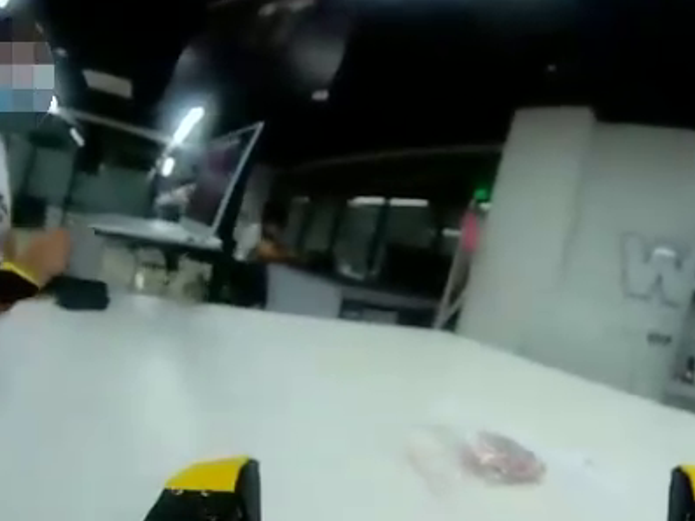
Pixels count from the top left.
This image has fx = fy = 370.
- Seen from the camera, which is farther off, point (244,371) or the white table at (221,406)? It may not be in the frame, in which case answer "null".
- Point (244,371).
